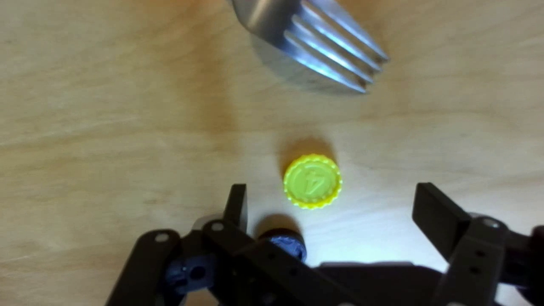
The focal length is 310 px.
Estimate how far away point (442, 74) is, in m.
0.15
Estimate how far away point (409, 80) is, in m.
0.15
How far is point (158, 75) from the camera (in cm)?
14.8
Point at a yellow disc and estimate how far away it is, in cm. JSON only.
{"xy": [312, 182], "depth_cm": 16.8}
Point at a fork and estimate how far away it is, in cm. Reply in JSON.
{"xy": [314, 38], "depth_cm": 13.0}
